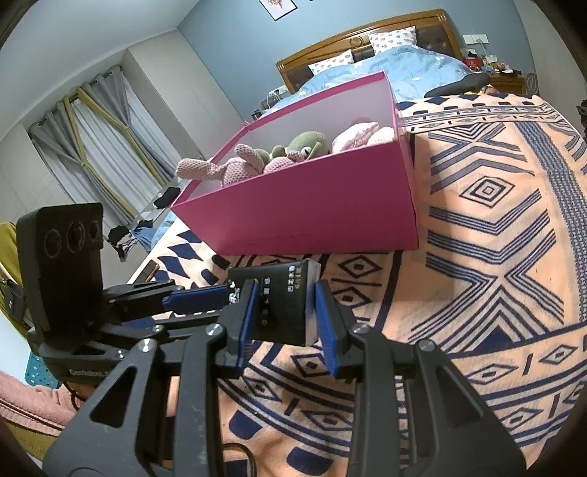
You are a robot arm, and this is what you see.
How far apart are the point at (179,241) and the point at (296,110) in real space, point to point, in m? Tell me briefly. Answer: ~0.369 meters
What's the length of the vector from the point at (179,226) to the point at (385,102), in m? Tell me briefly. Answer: Roughly 0.540 meters in a straight line.
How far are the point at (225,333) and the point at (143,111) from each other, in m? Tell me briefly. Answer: Approximately 3.091 meters.
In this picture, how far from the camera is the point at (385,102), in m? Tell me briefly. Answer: I'd estimate 0.283 meters.
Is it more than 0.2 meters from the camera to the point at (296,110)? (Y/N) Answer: Y
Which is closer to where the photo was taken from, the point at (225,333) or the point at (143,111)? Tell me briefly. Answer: the point at (225,333)
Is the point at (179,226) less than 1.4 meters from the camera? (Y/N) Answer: Y
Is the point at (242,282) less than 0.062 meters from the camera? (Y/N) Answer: N
